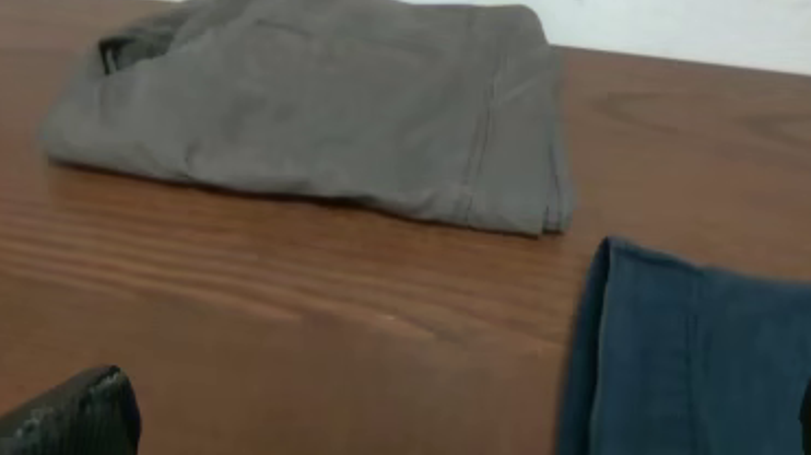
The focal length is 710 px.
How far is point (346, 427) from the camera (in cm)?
28.0
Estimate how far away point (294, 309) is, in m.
0.331
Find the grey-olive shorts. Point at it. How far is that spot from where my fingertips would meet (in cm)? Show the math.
Where the fingertips would meet: at (465, 401), depth: about 9.5 cm
Grey-olive shorts: at (318, 92), depth: about 43.6 cm
Forward = object depth - fingertip depth = 43.6 - 9.5 = 34.1 cm
Right of the fingertips: about -9.4 cm
Down from the fingertips: about -6.9 cm
Total distance = sqrt(forward^2 + right^2 + down^2) = sqrt(34.1^2 + (-9.4)^2 + (-6.9)^2) = 36.0 cm
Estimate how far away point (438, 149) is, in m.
0.407
